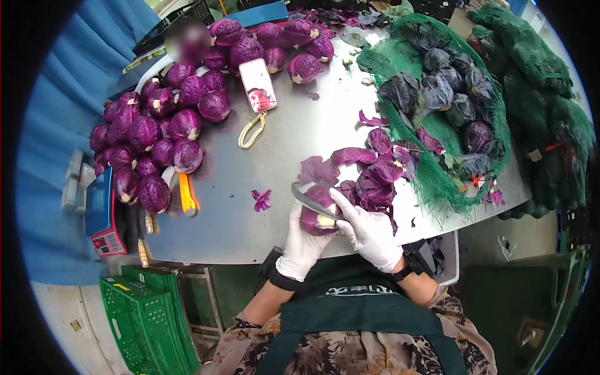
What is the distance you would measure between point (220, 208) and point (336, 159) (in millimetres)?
318

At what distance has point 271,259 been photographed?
0.33 meters

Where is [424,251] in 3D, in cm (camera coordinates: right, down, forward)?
(19.3, 10.5, 26.7)

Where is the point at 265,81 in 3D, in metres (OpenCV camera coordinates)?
(-0.122, -0.299, 0.468)

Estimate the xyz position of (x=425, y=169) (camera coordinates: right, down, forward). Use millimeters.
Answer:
(289, -49, 414)

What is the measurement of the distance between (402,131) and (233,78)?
23.58 inches

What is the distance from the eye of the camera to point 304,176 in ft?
1.49

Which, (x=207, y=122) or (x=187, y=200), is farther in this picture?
(x=207, y=122)

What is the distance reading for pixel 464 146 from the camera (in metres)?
0.45

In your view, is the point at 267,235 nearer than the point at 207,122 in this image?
Yes

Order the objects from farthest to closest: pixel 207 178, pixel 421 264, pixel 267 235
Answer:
pixel 207 178 → pixel 267 235 → pixel 421 264

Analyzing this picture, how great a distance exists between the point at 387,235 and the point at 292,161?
0.28 metres

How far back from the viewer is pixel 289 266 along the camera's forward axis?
0.30 metres

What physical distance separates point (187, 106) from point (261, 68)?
0.26 m

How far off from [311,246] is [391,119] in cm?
37.7

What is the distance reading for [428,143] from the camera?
0.46 meters

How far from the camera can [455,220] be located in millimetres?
413

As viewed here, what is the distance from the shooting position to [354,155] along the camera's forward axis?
45.6cm

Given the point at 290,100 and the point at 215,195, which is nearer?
the point at 215,195

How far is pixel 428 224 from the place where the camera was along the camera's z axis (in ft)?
1.36

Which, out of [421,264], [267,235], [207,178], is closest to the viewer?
[421,264]

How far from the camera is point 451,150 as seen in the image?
17.08 inches

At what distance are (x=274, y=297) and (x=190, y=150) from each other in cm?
39.6
